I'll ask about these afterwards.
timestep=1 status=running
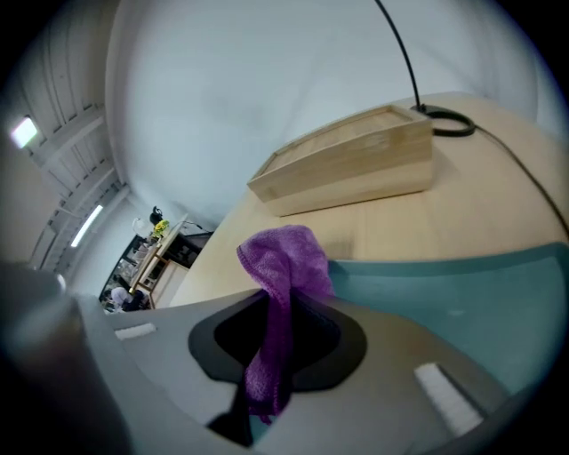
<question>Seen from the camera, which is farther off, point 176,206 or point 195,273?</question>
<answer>point 176,206</answer>
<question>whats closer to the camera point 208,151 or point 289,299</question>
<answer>point 289,299</answer>
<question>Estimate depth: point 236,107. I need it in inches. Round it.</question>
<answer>22 in</answer>
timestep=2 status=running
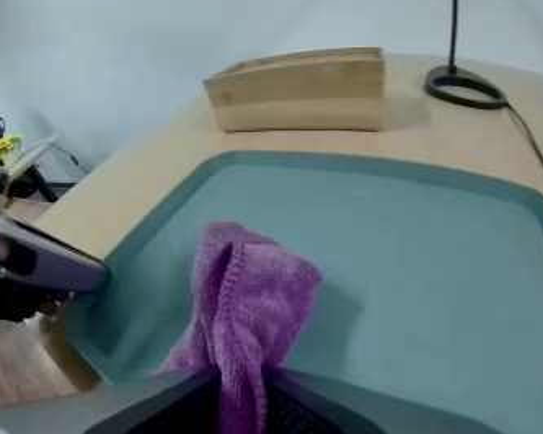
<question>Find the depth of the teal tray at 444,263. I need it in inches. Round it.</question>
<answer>5 in</answer>
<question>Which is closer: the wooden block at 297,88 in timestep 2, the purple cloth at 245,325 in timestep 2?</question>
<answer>the purple cloth</answer>
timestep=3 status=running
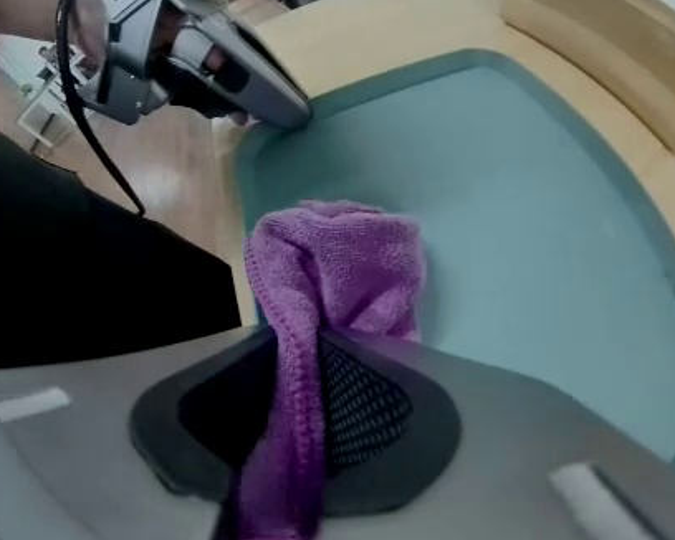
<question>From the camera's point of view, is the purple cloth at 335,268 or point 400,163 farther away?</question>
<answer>point 400,163</answer>
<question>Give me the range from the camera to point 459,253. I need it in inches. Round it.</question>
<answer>5 in</answer>
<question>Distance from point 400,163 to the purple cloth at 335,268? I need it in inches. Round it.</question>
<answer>3 in</answer>
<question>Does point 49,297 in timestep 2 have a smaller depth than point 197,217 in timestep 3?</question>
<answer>yep</answer>
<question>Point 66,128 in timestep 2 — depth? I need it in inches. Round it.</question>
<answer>56 in</answer>
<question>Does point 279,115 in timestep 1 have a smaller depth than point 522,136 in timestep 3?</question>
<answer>nope</answer>
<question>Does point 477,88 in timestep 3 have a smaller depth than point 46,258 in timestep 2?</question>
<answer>nope</answer>
